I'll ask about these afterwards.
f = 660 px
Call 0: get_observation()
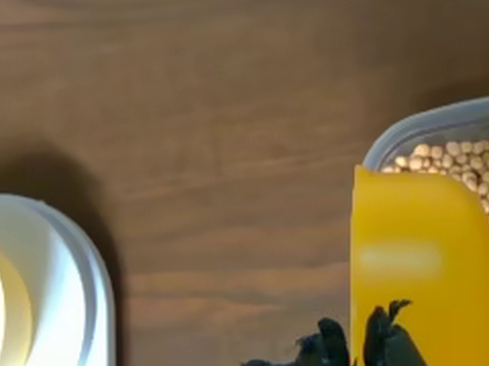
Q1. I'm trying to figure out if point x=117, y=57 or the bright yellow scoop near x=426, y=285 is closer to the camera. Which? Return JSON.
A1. {"answer": "bright yellow scoop near x=426, y=285"}

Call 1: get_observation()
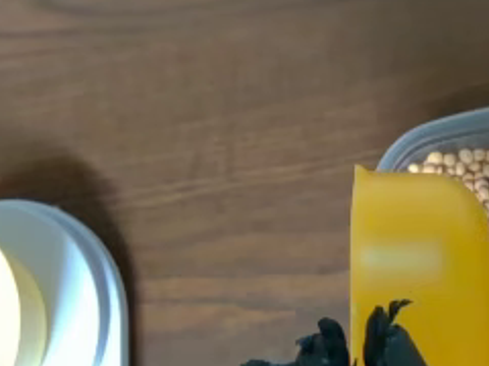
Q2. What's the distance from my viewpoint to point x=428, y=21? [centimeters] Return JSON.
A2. {"answer_cm": 40.2}

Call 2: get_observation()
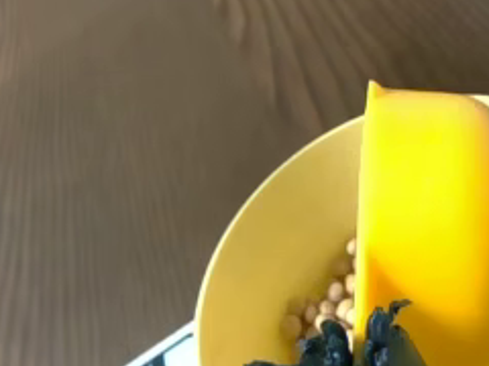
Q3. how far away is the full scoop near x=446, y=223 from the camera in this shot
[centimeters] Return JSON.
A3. {"answer_cm": 10.6}

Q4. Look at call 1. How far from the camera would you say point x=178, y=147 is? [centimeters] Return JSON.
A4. {"answer_cm": 42.2}

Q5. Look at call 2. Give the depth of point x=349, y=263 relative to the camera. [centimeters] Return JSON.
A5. {"answer_cm": 21.8}

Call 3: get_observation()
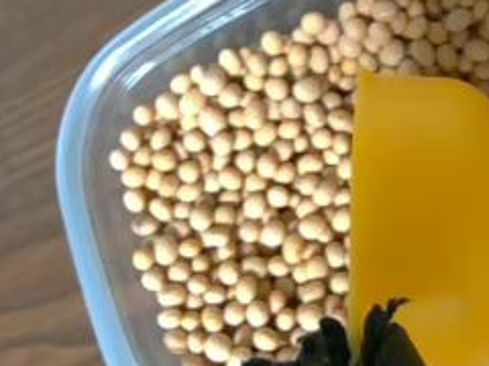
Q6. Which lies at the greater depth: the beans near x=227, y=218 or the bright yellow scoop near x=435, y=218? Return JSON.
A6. {"answer": "beans"}

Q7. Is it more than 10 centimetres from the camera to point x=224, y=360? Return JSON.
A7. {"answer": true}

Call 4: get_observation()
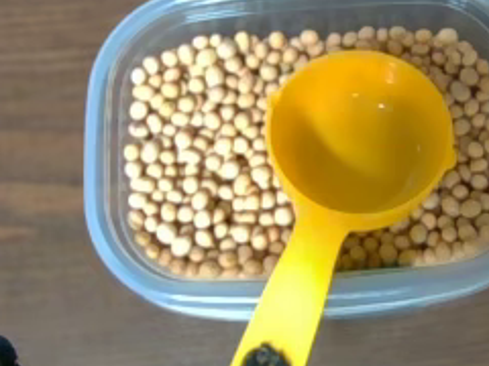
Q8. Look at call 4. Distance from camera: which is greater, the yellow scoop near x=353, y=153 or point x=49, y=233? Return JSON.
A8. {"answer": "point x=49, y=233"}

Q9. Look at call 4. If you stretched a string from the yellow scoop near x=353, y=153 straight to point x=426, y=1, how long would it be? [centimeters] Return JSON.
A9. {"answer_cm": 6.3}

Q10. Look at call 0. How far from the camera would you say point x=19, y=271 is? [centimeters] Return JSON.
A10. {"answer_cm": 37.4}

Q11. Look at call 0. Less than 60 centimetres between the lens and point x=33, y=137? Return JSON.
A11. {"answer": true}

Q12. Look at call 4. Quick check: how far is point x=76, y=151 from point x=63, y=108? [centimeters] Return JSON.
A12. {"answer_cm": 2.3}

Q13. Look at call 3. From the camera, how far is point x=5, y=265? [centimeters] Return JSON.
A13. {"answer_cm": 29.7}

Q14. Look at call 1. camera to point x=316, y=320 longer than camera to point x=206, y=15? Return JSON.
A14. {"answer": false}

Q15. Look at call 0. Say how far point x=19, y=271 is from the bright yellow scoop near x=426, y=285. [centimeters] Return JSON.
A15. {"answer_cm": 29.8}

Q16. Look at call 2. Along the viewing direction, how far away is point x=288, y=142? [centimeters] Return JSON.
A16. {"answer_cm": 34.4}

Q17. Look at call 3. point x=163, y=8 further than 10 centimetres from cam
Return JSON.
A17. {"answer": true}

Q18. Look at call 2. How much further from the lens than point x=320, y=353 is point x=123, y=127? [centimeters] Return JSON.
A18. {"answer_cm": 33.6}

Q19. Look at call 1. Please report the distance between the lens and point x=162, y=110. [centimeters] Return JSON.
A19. {"answer_cm": 43.2}

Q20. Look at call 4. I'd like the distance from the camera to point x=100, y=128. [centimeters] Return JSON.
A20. {"answer_cm": 24.1}

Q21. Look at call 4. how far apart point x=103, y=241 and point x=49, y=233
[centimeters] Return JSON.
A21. {"answer_cm": 9.2}

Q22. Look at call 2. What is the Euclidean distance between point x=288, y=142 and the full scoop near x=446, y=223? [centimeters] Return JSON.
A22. {"answer_cm": 24.0}

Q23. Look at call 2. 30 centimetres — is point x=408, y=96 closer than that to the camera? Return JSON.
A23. {"answer": true}

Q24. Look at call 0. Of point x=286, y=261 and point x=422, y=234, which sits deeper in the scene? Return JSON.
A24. {"answer": "point x=286, y=261"}

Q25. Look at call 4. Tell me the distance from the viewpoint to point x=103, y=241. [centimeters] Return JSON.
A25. {"answer_cm": 23.0}

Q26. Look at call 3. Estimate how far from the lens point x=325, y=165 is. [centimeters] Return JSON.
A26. {"answer_cm": 18.5}

